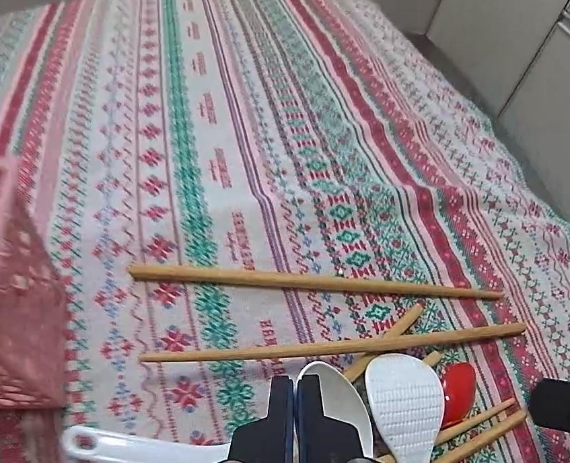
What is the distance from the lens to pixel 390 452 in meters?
0.175

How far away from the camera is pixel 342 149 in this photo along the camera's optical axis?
32.6cm

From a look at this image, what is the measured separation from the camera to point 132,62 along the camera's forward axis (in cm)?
35.6

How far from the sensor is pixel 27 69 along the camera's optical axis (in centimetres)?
33.4

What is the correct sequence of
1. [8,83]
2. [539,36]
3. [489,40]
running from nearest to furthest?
[8,83] < [539,36] < [489,40]

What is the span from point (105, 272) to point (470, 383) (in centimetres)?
22.4

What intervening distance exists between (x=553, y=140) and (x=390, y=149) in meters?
0.629

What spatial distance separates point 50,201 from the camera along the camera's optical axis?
0.249 meters

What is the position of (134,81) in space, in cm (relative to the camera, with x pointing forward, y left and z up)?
(33.8, 13.4, 13.8)

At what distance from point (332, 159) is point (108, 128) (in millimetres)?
177

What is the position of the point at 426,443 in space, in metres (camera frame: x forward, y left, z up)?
(0.178, -0.071, -0.105)

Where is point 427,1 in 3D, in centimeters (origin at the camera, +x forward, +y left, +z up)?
(98.7, -38.9, 66.2)

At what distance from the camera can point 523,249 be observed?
29.2 centimetres

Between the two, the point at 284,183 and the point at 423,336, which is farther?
the point at 284,183

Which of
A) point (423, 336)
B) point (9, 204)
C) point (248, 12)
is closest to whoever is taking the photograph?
point (9, 204)

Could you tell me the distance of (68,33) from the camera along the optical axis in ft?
1.240

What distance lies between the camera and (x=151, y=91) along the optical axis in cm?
33.2

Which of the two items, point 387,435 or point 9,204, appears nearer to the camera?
point 9,204

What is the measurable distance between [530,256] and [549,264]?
20mm

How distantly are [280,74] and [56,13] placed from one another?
0.307m

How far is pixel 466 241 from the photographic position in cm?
28.5

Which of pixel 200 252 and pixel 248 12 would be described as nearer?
pixel 200 252

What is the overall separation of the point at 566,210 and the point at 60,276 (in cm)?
87.8
